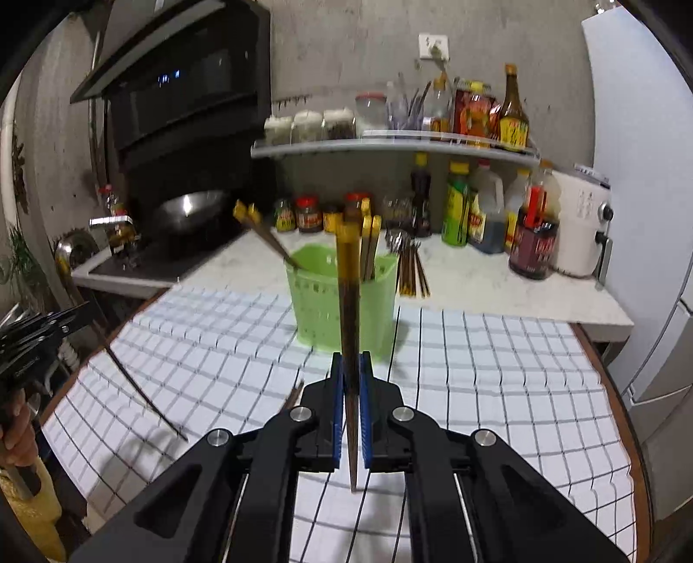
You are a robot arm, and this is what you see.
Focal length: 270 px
From the camera's point of view, which is nearer: point (x=285, y=131) or the checked cloth at (x=498, y=368)? -> The checked cloth at (x=498, y=368).
Give the depth of point (x=344, y=125) relative to the camera. Round it. -> 61 centimetres.
distance point (x=476, y=159) and the green holder at (x=315, y=312)
Round it. -> 63 centimetres.
what depth is the green holder at (x=315, y=312) at
Round it. -> 36 centimetres.
distance from the checked cloth at (x=498, y=368) to point (x=289, y=306)? Round it. -> 37 centimetres.
Is point (x=476, y=159) out past 30 centimetres from the camera? Answer yes or no. -> Yes.
How much distance separates the camera from point (x=224, y=101)? Round it. -> 63 centimetres.
From the camera, how far is point (x=532, y=149)? Round it. -> 50 centimetres.
